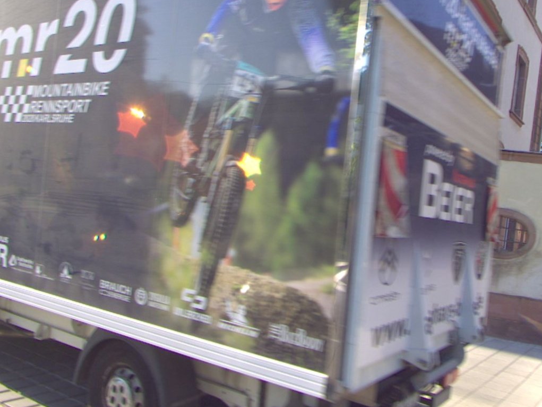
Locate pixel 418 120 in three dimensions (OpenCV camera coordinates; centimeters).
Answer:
(74, -40, 260)

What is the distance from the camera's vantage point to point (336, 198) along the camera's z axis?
2.32 metres

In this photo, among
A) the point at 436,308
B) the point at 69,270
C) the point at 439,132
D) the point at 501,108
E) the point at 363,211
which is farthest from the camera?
the point at 501,108

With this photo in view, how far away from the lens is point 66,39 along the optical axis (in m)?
3.61

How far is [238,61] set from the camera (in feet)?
9.01

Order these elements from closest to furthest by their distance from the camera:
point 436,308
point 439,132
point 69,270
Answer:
point 439,132
point 436,308
point 69,270

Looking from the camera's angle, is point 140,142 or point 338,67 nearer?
point 338,67

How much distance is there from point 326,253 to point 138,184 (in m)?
1.30

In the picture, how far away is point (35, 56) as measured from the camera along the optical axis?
3.80 metres

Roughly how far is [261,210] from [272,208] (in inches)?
2.5

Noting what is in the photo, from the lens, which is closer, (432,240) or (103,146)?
(432,240)

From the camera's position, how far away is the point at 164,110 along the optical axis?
2983 millimetres

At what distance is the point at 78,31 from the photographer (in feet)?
11.5

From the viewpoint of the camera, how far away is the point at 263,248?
2.53 m

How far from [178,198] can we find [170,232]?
0.61ft

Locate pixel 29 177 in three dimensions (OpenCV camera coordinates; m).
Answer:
(-1.63, -0.17, 3.78)

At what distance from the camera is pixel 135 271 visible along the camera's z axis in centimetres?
302

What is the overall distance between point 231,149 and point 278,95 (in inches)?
15.1

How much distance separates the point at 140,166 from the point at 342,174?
1308mm

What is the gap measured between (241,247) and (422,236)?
0.98 m

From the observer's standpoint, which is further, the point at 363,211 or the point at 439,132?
the point at 439,132

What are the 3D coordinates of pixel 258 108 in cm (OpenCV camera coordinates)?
(-6, -44, 260)

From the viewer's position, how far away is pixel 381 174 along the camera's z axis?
230 cm
